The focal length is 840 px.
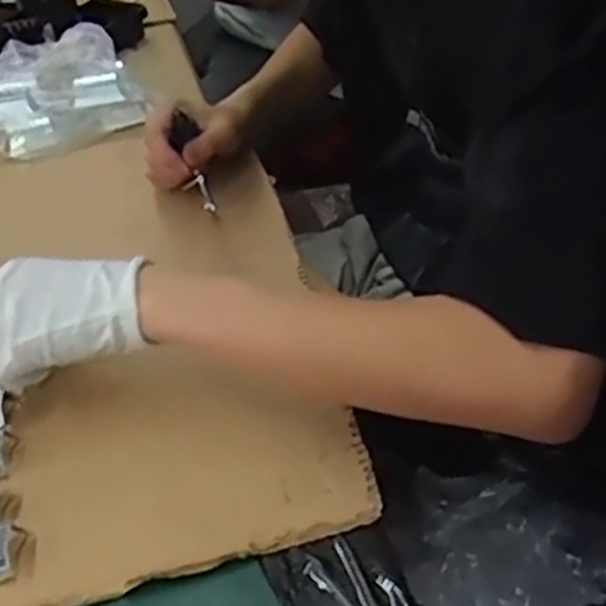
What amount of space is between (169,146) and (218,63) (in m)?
0.855

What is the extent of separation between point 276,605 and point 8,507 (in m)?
0.177

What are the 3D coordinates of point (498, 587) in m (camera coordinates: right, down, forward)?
(0.167, 0.243, 0.724)

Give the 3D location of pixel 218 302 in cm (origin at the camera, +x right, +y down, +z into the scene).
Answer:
(-5.0, -0.1, 50.0)

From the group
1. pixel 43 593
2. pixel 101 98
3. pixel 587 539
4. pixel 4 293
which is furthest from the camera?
pixel 101 98

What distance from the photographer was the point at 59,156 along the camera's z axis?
0.875 meters

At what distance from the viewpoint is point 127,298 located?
51.1cm

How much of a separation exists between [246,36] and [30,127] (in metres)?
0.639

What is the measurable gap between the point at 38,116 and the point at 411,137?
1.307ft

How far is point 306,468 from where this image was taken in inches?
20.49

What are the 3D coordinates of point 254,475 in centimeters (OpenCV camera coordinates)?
(-2.9, 10.4, 51.4)

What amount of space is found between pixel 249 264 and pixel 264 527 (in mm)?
274

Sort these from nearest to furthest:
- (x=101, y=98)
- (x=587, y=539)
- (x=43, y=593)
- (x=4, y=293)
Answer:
(x=43, y=593) → (x=4, y=293) → (x=587, y=539) → (x=101, y=98)

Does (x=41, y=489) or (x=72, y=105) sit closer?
(x=41, y=489)

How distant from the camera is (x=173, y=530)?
48.4 centimetres

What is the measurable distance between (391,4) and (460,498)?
1.376ft

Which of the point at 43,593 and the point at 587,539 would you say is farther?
the point at 587,539

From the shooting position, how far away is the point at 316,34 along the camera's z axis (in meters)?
0.944

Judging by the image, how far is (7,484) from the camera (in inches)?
20.65

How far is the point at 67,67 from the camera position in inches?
36.75

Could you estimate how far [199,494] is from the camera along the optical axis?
19.58 inches

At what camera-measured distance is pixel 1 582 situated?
48.1cm

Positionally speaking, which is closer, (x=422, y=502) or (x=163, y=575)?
(x=163, y=575)
